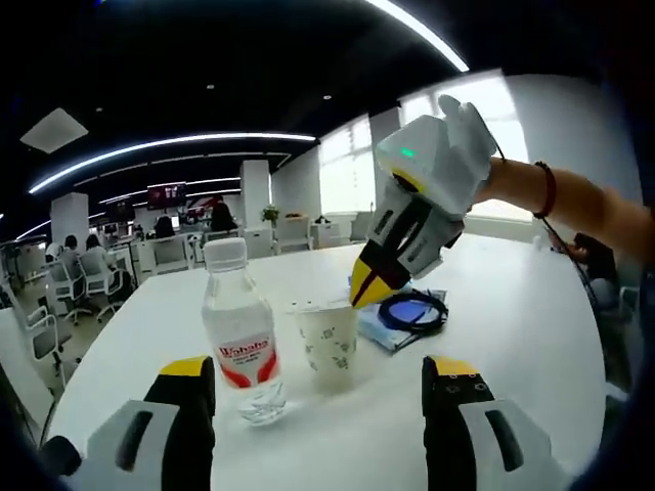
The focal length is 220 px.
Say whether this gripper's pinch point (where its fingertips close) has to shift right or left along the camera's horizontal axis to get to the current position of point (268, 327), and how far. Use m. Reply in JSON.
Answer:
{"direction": "left", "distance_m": 0.039}

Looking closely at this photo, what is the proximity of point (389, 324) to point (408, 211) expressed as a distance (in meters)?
0.21

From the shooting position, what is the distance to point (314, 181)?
16.553 ft

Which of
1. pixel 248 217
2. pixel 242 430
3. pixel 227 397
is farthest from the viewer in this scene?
pixel 248 217

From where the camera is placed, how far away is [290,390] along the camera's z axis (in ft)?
0.71

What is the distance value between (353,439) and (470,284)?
1.694 ft

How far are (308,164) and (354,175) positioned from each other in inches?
68.80

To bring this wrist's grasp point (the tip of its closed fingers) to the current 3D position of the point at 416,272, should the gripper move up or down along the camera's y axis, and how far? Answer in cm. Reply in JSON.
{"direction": "up", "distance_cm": 3.8}

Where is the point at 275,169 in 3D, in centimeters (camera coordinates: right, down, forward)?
(-153.1, -286.4, 636.3)

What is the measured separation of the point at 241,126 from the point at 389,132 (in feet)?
9.59

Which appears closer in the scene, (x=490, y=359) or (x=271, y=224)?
(x=490, y=359)

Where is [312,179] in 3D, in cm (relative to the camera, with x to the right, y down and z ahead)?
(-27.5, -196.8, 509.4)

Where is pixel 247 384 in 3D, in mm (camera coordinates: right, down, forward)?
(-61, 100, 143)

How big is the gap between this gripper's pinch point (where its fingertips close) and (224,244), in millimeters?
88

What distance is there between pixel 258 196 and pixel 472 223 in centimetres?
509.8

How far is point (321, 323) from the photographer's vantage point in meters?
0.21

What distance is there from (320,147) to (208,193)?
10.875 feet

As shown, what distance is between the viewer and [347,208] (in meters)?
4.30

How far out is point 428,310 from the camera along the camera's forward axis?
368 mm

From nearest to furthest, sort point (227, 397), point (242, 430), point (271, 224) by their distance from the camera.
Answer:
point (242, 430), point (227, 397), point (271, 224)

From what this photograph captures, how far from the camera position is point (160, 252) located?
1984 mm

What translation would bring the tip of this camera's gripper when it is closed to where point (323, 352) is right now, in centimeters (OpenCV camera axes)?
(0.3, 5.1, 9.5)

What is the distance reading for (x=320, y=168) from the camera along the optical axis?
4.89 metres

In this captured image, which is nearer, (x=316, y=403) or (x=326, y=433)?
(x=326, y=433)

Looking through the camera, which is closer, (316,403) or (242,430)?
(242,430)

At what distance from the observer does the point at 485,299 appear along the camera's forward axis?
39.2cm

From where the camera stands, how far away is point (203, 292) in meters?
0.55
